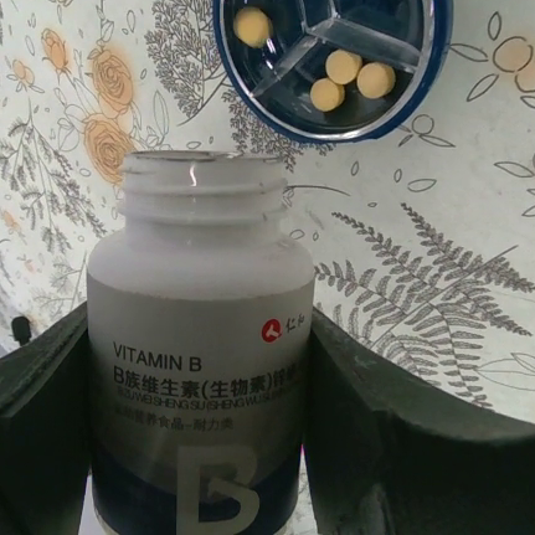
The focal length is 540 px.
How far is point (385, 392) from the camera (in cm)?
8.3
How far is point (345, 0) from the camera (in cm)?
15.2
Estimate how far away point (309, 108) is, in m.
0.174
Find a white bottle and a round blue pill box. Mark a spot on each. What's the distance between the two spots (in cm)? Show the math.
White bottle: pixel (200, 273), depth ≈ 9.9 cm
Round blue pill box: pixel (438, 26), depth ≈ 13.8 cm
Offset across the image ≈ 8.7 cm
Depth offset = 13.8 - 9.9 = 3.9 cm
Total distance = √(offset across the image² + depth offset²) = √(8.7² + 3.9²) = 9.5 cm
